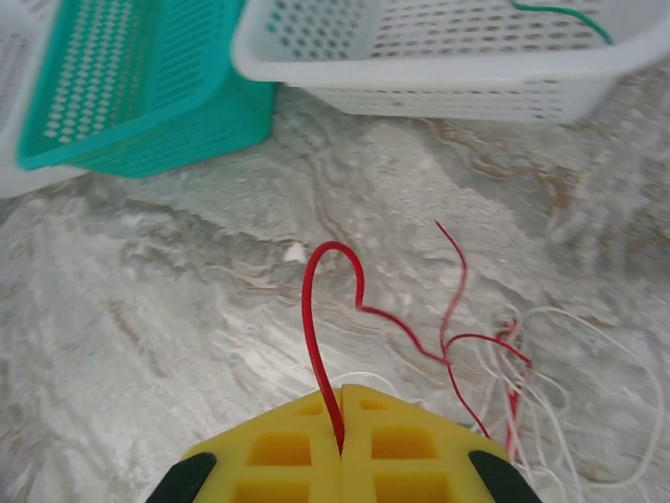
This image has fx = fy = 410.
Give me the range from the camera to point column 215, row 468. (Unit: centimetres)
6.0 cm
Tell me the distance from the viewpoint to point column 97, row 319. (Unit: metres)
0.427 m
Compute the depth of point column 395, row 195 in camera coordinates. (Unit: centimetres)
31.5 cm
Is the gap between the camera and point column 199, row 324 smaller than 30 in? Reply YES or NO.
YES
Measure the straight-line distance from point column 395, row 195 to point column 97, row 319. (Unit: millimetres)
336 mm
